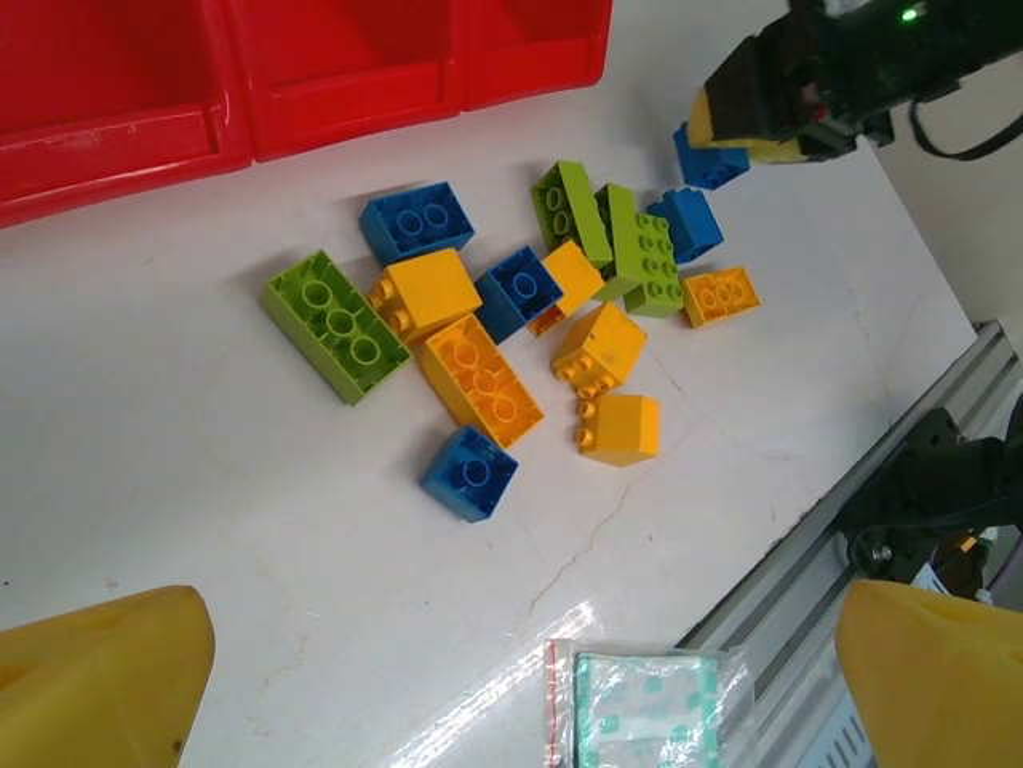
1. If the robot pushed the orange-yellow brick near (473, 380) sideways toward the long lime green brick near (310, 300), would it push to the right or left, as seen by the camera?
Left
2. If a pan meant to centre the long lime green brick near (310, 300) went the wrong way, which edge of the view would the long lime green brick near (310, 300) drift toward, left or right?
Left
